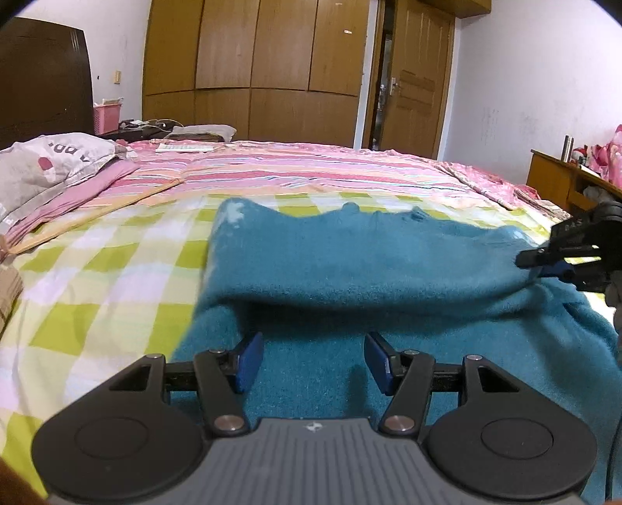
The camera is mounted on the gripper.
Q: At which pixel can you see the pink striped sheet, and how far away, in mm?
A: [311, 171], 660 mm
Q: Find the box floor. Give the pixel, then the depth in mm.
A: no box floor in this image
Q: i need the depth for the green checked bedsheet at pixel [97, 280]
[mm] Leave out the unit.
A: 213
Q: Where in the image do you see a teal fleece garment, and how far from the camera (in mm)?
A: [362, 268], 208 mm
Q: At which pixel can you see a door, and how far away, in mm?
A: [416, 78], 2237 mm
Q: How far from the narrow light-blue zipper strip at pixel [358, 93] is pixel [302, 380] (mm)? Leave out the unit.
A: narrow light-blue zipper strip not visible
